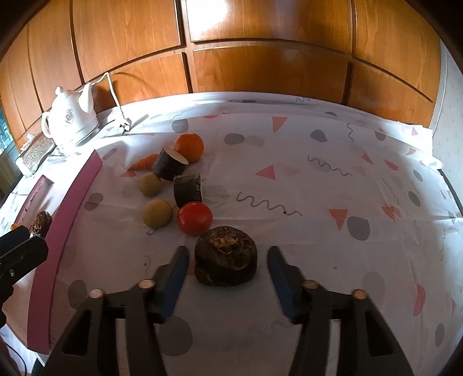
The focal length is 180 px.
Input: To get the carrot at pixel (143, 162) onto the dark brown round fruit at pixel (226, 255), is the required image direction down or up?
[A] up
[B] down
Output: [B]
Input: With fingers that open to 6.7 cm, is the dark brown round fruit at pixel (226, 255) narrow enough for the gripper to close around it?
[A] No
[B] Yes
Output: [B]
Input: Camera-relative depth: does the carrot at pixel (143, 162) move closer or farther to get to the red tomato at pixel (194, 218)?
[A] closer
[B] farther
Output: [A]
